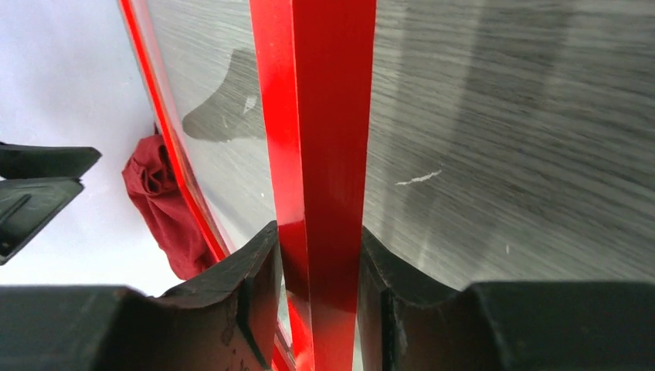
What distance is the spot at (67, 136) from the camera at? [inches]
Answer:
19.0 inches
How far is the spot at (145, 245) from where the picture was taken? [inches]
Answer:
25.9 inches
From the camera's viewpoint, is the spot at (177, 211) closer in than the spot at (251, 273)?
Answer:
no
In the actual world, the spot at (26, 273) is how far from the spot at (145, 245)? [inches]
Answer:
7.1 inches
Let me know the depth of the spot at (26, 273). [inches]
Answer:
20.9 inches
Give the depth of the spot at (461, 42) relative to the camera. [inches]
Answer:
4.0 inches
